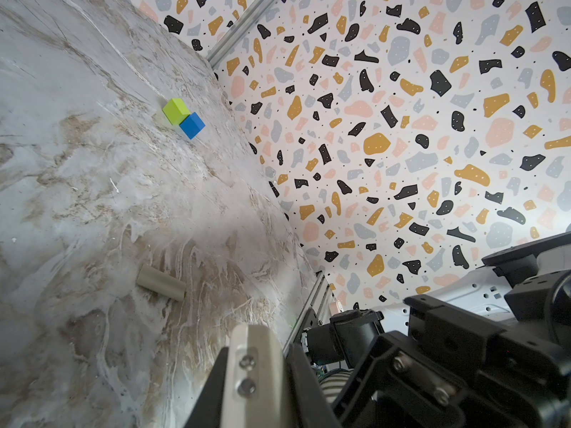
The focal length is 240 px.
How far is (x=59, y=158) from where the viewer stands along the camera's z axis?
0.22 metres

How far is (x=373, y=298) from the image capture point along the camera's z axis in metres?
0.75

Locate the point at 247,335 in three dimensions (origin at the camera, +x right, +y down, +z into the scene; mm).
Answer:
(-14, 39, 80)

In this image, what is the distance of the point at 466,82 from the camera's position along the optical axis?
646mm

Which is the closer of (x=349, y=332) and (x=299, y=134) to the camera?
(x=349, y=332)

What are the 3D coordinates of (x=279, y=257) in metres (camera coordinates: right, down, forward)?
(-0.017, 0.096, 0.559)

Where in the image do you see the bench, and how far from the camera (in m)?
(31,186), 0.187 m

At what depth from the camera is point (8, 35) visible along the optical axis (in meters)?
0.23

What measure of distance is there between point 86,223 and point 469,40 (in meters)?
0.84

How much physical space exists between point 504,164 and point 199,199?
28.15 inches

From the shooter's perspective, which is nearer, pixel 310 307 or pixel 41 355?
pixel 41 355

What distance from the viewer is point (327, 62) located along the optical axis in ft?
2.33

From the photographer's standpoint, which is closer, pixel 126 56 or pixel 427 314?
pixel 427 314

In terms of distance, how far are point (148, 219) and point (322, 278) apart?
1.887 feet

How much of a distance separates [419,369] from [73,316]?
0.799ft

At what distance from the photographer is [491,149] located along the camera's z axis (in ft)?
2.13

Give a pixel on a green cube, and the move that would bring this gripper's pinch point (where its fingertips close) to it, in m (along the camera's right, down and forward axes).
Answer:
(175, 111), offset (-0.182, -0.222, 0.316)

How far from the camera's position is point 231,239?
41.8 cm

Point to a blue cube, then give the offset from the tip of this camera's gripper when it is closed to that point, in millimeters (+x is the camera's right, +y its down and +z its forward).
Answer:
[192,125], offset (-163, -208, 344)

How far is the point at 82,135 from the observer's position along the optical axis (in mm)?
252
